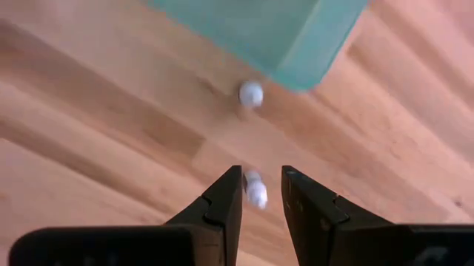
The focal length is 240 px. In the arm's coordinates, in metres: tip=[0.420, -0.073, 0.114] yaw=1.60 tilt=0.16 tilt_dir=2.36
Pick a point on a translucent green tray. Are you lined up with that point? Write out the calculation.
Translucent green tray: at (285, 34)
Where the gripper would land: (238, 122)
Gap right in the image ≈ 0.041 m
Gap up in the image ≈ 0.077 m
Image right, in the arm's axes = (cos(yaw), sin(yaw)) = (cos(1.60), sin(1.60)) = (-0.029, 1.000)
Image up, in the arm's axes = (-sin(yaw), cos(yaw)) = (-1.000, -0.029)
Move = gap right × image right + gap up × image up = 0.041 × (-0.029, 1.000) + 0.077 × (-1.000, -0.029) = (-0.078, 0.039) m
New position = tip + move = (0.420, -0.073) + (-0.078, 0.039) = (0.342, -0.034) m
Distance to move = √((-0.078)² + 0.039²) = 0.087 m
Lined up (within 0.02 m)? 0.087 ≥ 0.02, so no
